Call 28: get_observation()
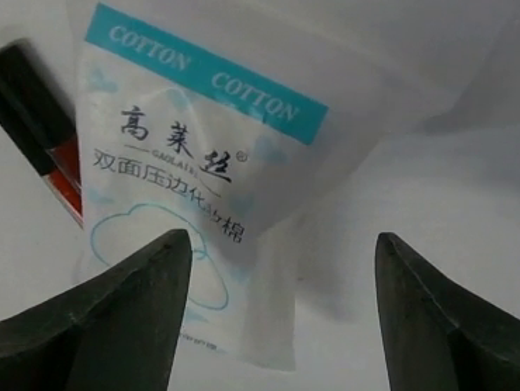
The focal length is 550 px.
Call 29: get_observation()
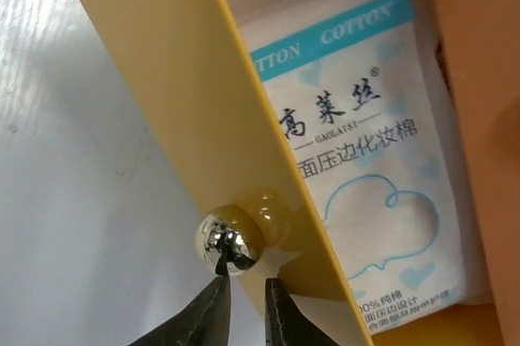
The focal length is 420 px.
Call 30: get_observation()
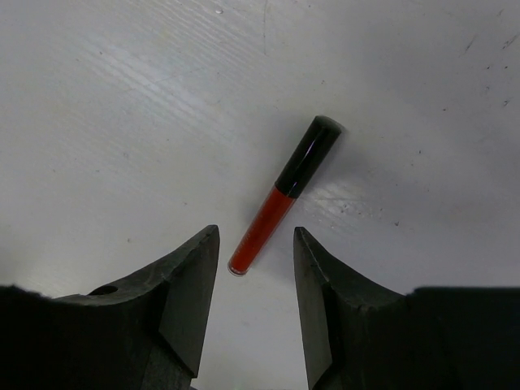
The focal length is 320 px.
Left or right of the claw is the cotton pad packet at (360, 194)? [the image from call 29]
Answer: Right
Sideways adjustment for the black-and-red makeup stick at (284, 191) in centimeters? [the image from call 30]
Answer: Right: 1.4 centimetres
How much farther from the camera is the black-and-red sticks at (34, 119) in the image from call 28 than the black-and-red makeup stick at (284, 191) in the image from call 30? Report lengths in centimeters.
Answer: 5.1 centimetres
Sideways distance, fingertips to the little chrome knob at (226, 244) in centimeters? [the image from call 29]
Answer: Left: 0.5 centimetres
